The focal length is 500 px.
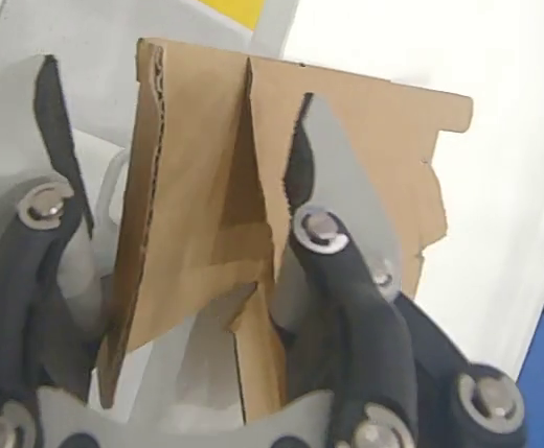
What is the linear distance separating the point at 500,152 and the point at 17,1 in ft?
2.036

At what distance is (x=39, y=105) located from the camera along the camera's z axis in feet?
0.338

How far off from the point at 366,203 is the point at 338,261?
0.023 metres

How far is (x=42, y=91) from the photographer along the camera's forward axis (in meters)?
0.106

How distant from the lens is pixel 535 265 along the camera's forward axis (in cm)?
79.4

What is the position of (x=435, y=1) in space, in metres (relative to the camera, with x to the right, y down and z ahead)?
(0.084, -0.110, 0.248)

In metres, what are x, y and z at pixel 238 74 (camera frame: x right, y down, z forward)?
(-0.009, -0.042, 0.140)

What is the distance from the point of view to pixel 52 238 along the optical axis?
0.289ft

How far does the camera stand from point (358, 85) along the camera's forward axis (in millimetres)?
192

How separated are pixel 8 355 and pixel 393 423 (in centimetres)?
5.1

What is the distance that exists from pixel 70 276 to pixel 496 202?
0.455 m

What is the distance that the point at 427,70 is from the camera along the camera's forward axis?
0.870 ft

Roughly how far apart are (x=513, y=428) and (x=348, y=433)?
0.089 feet

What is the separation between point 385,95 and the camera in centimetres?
21.2

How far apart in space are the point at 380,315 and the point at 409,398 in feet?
0.041

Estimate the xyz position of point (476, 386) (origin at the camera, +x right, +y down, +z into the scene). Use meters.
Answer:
(0.029, 0.023, 0.082)

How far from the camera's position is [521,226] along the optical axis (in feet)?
2.033

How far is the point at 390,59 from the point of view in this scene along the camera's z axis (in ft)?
0.751
